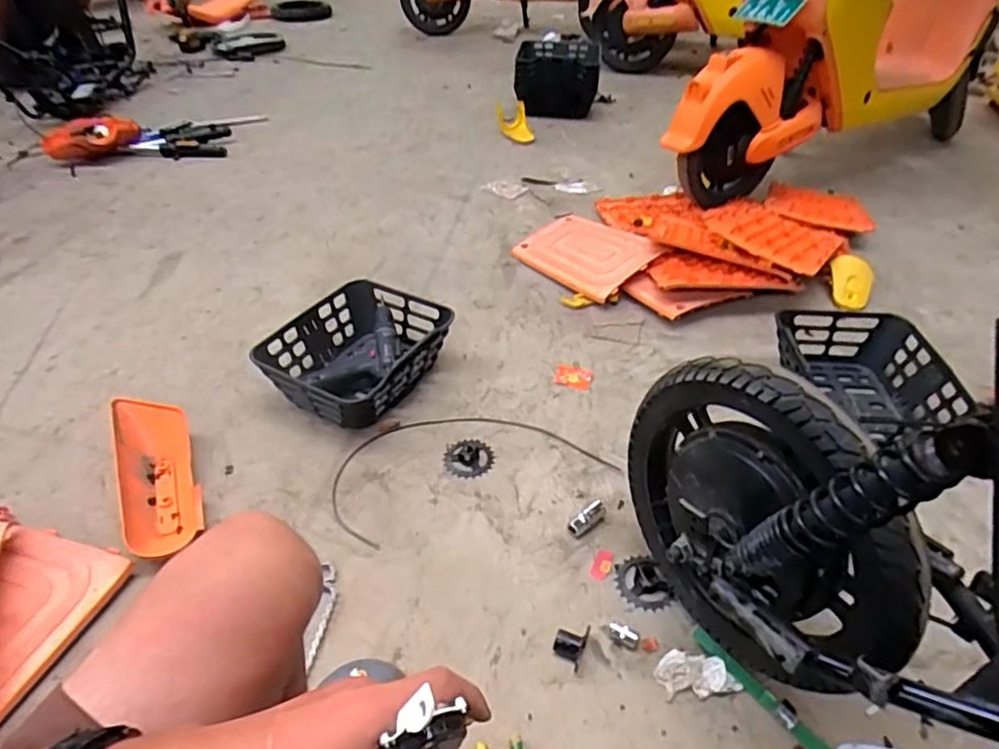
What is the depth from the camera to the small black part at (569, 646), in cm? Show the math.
Opposite edges: (589, 626), (574, 671)
Physical size across the line of sight: about 6.2 cm
Size in pixels = sqrt((589 - 574)^2 + (671 - 626)^2) = 47 px
Focal length: about 620 px
Distance = focal length * physical size / size in pixels = 620 * 6.2 / 47 = 81.8 cm
